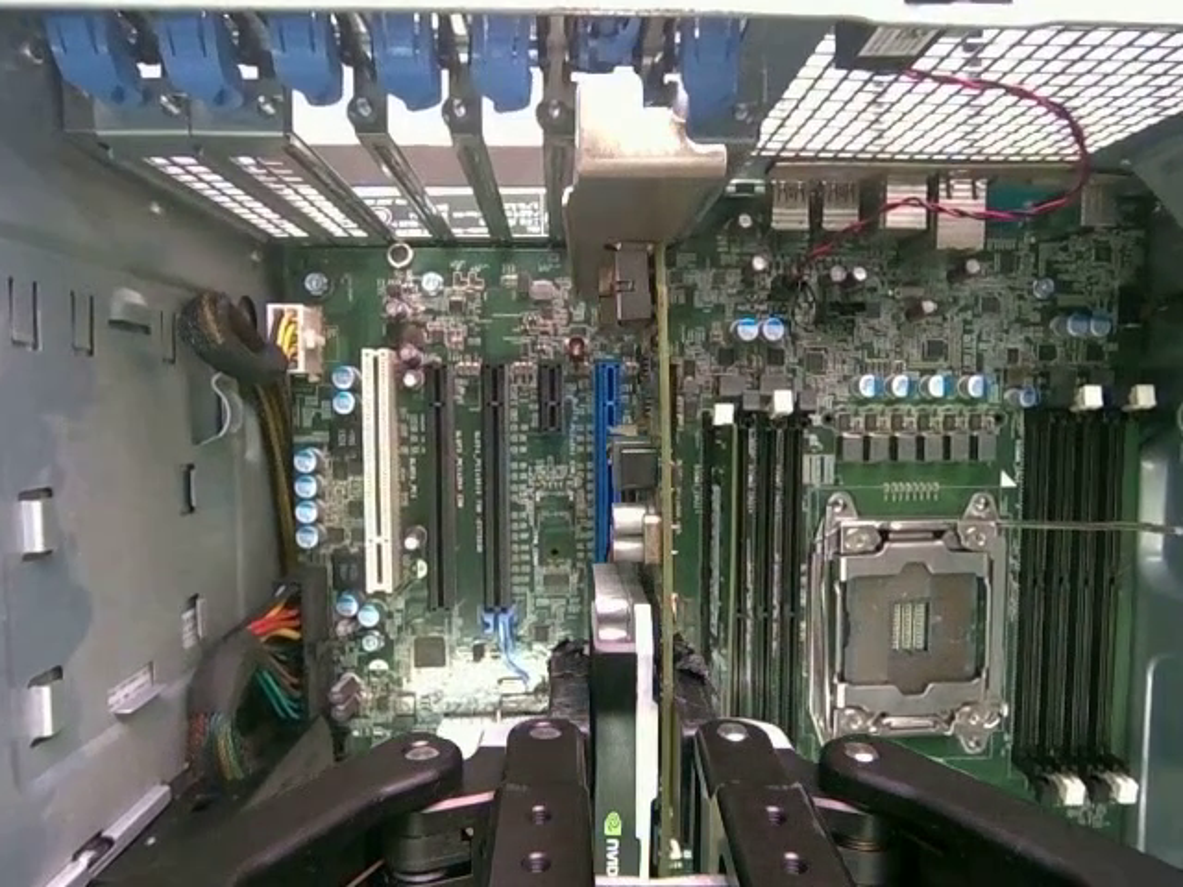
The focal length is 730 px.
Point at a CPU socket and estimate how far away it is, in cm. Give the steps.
Location: (906, 592)
Endpoints: (907, 520), (907, 734)
Size in the image = 734 - 520 = 214 px
Real size ≈ 8.3 cm
Depth = focal length × real size / size in the image = 730 × 8.3 / 214 = 28.3 cm
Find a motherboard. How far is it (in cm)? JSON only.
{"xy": [897, 398], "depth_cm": 26.9}
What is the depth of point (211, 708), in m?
0.201
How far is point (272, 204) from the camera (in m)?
0.209
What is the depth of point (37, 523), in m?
0.146
